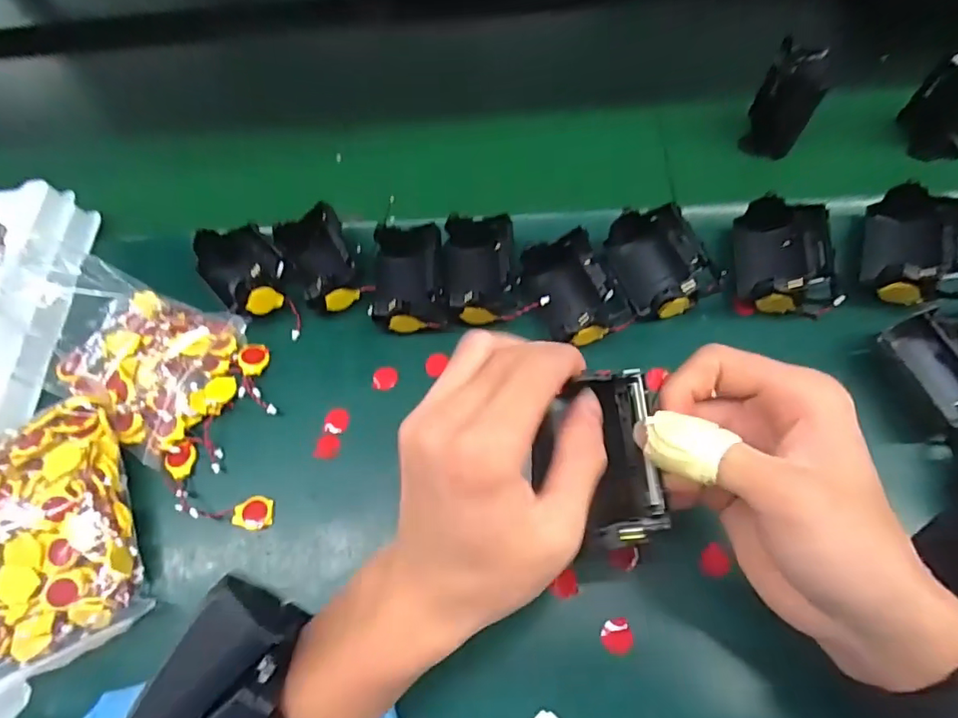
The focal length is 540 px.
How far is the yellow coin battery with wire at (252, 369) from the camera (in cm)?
36.5
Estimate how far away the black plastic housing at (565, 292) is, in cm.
35.3
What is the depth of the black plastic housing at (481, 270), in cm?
36.7
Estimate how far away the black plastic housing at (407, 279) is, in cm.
37.1
